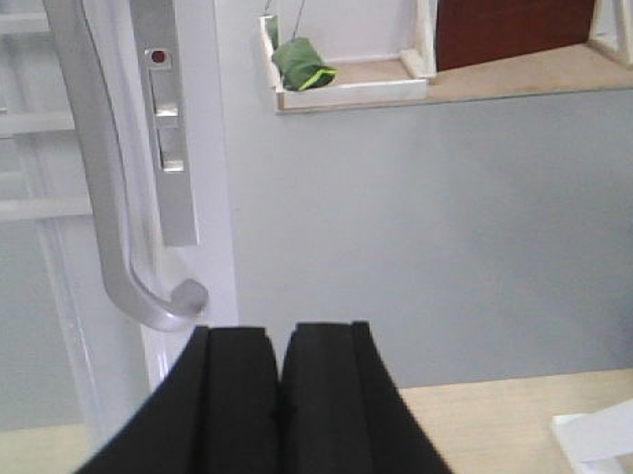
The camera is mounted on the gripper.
(1) Say the depth of pixel (230, 419). In millimeters, please. Digits only.
Solution: 92
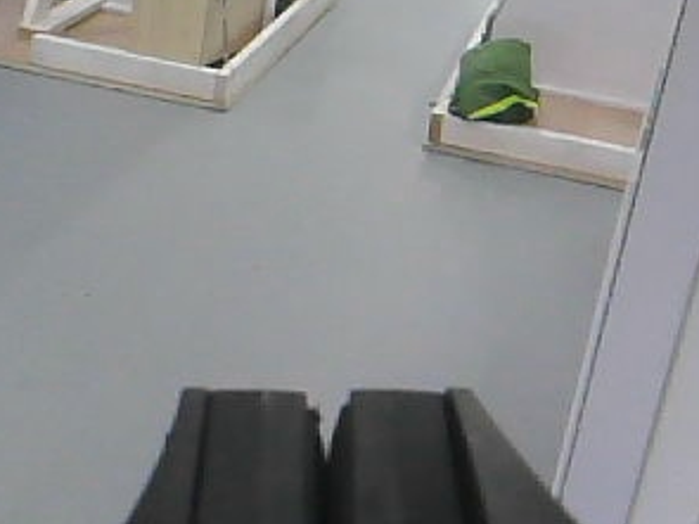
(2) Say the depth of pixel (325, 373). In millimeters, please. Digits only.
Solution: 1926
